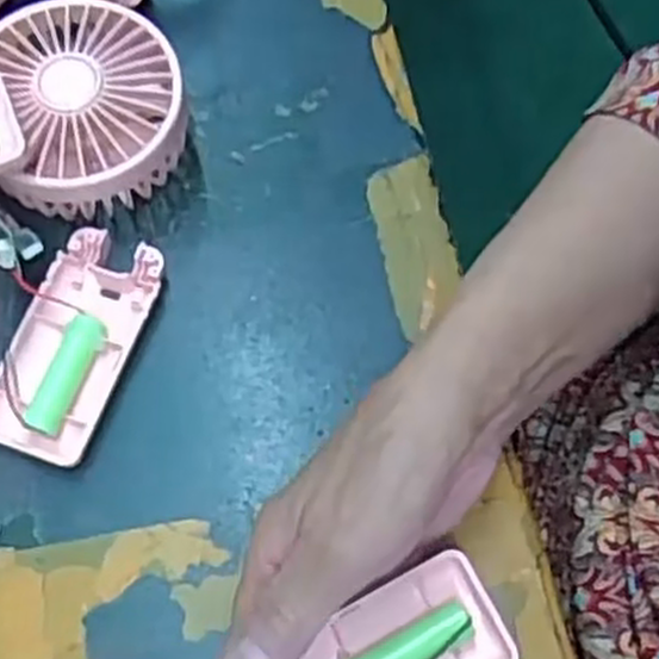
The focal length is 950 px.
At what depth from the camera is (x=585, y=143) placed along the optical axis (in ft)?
1.145

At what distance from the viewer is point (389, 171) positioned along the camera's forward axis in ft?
1.360

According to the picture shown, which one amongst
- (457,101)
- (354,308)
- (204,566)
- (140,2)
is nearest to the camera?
(204,566)

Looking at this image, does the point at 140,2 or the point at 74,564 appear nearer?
the point at 74,564

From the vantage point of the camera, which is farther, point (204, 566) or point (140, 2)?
point (140, 2)

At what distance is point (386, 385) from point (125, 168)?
141 mm

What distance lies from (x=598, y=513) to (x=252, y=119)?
0.222 meters

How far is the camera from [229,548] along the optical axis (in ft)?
1.168

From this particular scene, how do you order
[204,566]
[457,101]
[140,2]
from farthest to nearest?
[457,101] → [140,2] → [204,566]

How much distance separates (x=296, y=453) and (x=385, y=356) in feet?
0.176

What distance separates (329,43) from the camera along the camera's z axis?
44.2cm

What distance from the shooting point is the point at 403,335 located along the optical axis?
38.8 cm

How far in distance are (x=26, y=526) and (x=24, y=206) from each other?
130 mm

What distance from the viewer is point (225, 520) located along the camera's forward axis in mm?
361

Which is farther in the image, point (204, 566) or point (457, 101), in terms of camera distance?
point (457, 101)

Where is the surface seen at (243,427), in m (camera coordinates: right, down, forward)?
(-0.034, 0.039, 0.374)

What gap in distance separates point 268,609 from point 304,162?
20.5cm

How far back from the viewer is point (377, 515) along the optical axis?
28.2 centimetres

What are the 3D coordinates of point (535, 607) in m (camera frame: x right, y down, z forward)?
(0.076, 0.103, 0.349)

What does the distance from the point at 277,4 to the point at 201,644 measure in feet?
0.941

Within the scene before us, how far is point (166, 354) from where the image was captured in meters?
0.386

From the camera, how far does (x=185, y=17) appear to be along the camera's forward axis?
451 millimetres

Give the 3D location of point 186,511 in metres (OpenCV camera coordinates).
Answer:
(-0.055, 0.070, 0.362)
